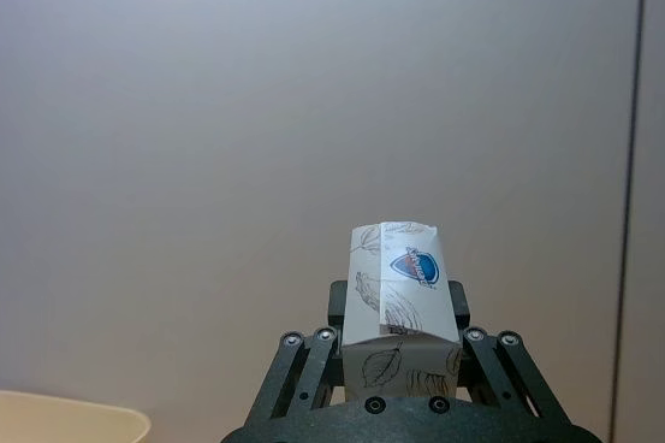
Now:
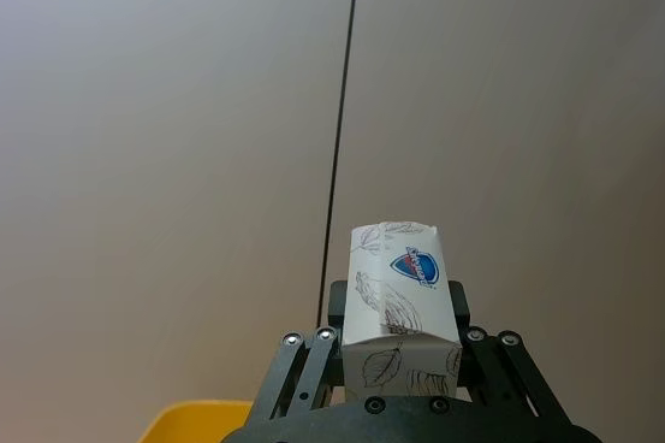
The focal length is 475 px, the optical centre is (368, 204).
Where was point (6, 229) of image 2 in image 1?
[308, 264]
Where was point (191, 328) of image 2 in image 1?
hidden
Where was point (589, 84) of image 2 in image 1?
out of view
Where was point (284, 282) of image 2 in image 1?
[573, 324]
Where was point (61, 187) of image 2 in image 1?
[352, 225]
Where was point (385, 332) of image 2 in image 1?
moved
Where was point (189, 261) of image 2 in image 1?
[470, 298]
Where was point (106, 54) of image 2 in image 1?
[388, 98]
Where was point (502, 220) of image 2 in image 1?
out of view
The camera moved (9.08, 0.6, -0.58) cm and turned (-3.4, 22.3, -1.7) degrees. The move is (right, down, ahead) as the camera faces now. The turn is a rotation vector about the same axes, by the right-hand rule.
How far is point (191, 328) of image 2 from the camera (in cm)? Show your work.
In image 1: hidden, so can't triangulate
Depth: about 46.0 cm
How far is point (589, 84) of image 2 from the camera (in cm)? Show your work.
In image 1: out of view, so can't triangulate
Depth: about 52.3 cm
